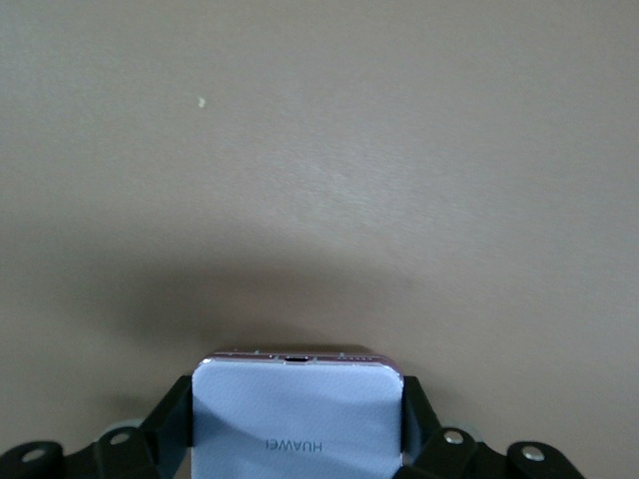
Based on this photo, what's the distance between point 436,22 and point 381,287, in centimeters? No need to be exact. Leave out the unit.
11
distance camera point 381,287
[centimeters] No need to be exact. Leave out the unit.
16
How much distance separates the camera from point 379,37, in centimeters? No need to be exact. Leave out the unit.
15
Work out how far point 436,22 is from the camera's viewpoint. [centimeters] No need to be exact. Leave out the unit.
16
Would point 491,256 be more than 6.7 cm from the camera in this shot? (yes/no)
Yes.
